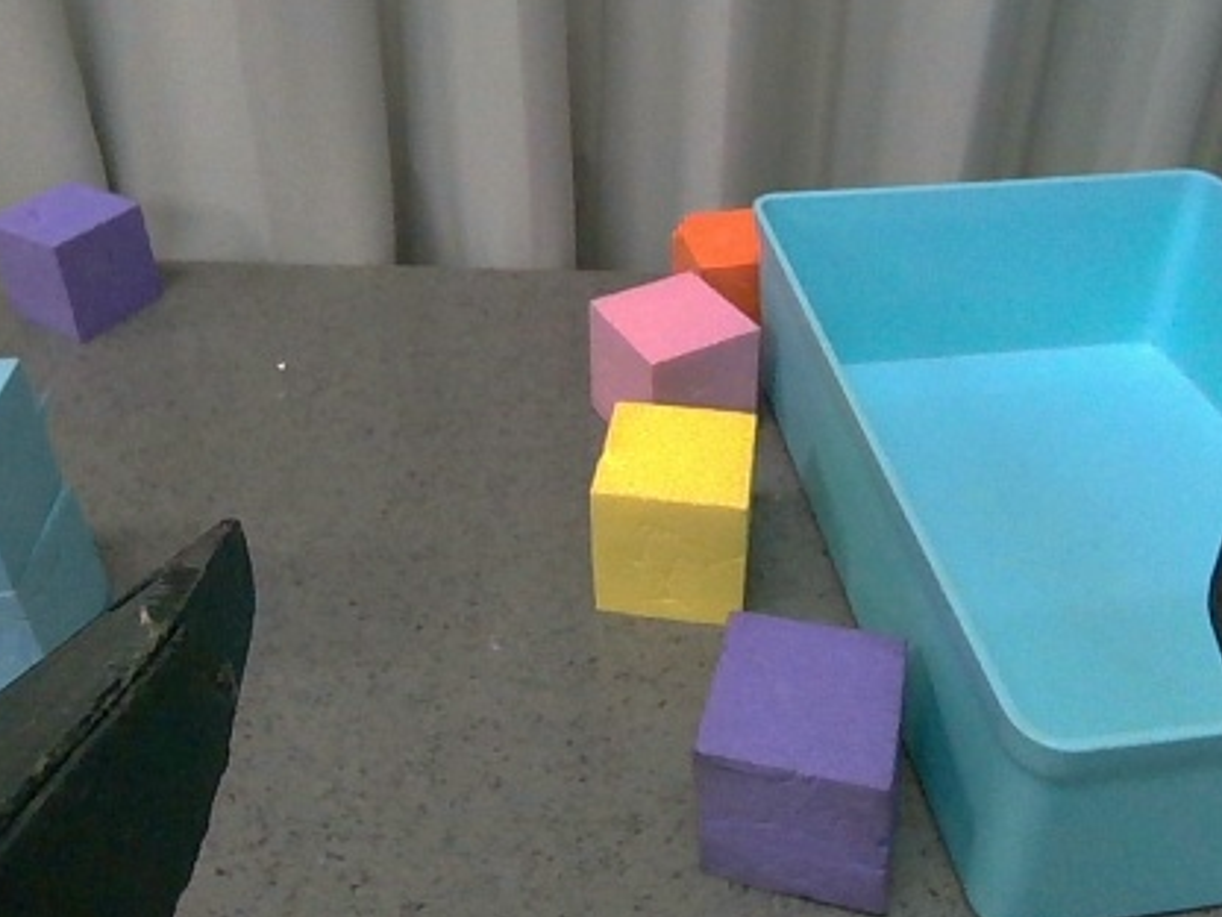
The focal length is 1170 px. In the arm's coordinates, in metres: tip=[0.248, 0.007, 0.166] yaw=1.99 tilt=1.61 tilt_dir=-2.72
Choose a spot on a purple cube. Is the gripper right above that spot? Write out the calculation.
Purple cube: at (800, 756)
Spot straight below the gripper: below the image
Error right in the image ≈ 0.039 m
Error up in the image ≈ 0.159 m
Image right, in the arm's axes = (cos(yaw), sin(yaw)) = (cos(1.99), sin(1.99)) = (-0.407, 0.913)
Image up, in the arm's axes = (-sin(yaw), cos(yaw)) = (-0.913, -0.407)
Move = error right × image right + error up × image up = 0.039 × (-0.407, 0.913) + 0.159 × (-0.913, -0.407) = (-0.161, -0.029) m
Goal = tip + move = (0.248, 0.007) + (-0.161, -0.029) = (0.087, -0.022) m
Distance to move = √((-0.161)² + (-0.029)²) = 0.164 m
Lined up (within 0.02 m)? 0.164 ≥ 0.02, so no
